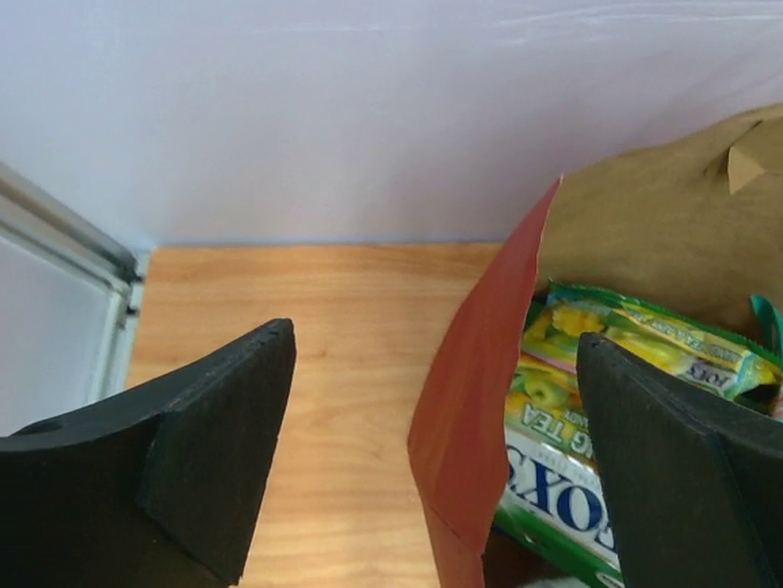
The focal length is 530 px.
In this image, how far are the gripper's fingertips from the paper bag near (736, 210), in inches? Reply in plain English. About 7.0 inches from the paper bag near (736, 210).
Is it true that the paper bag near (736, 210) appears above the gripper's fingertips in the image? Yes.
